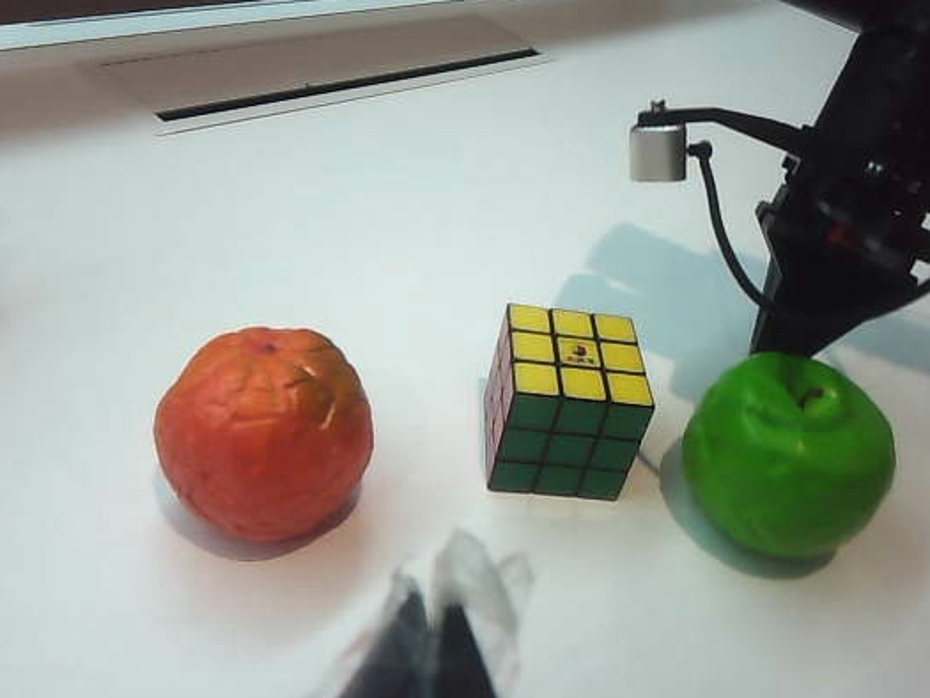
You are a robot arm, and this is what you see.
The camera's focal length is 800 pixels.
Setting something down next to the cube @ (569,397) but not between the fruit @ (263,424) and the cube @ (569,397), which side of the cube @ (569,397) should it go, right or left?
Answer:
right
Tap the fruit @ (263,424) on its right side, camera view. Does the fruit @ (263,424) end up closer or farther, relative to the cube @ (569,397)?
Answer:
farther
